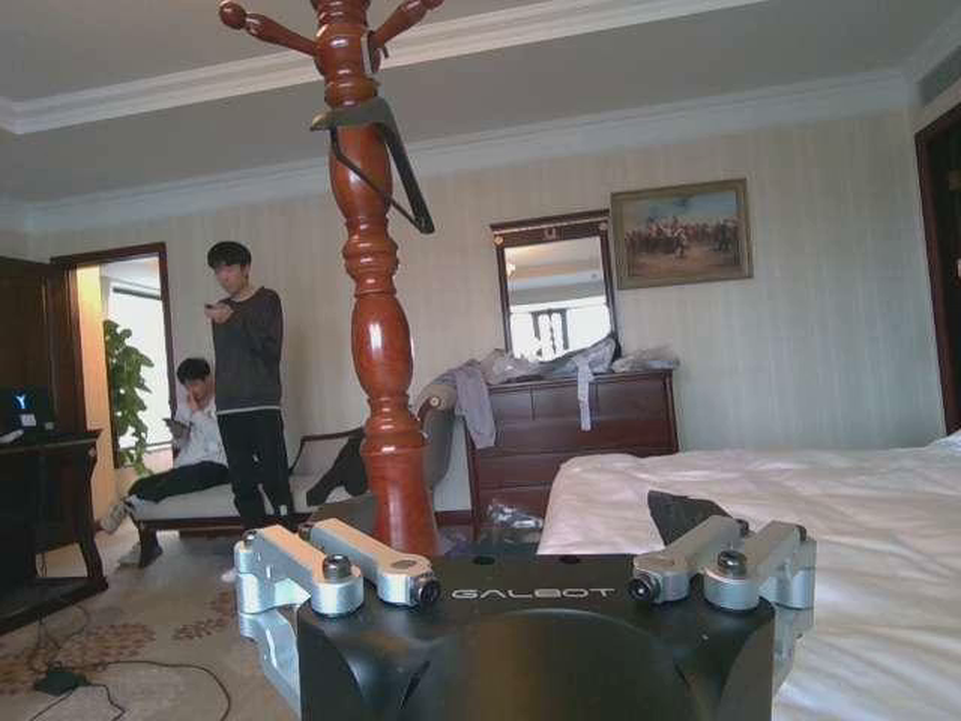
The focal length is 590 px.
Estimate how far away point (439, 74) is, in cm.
305.6
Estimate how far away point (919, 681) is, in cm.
47.7
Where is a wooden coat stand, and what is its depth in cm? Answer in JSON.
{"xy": [346, 51], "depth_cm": 77.4}
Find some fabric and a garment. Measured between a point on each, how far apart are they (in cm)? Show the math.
Fabric: pixel (248, 341), depth ≈ 303.1 cm
Garment: pixel (251, 434), depth ≈ 302.2 cm
Difference in the image plane ≈ 47.8 cm
Depth difference = 303.1 - 302.2 = 0.9 cm
Total distance = √(difference in the image plane² + depth difference²) = √(47.8² + 0.9²) = 47.8 cm
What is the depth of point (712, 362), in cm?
362.9
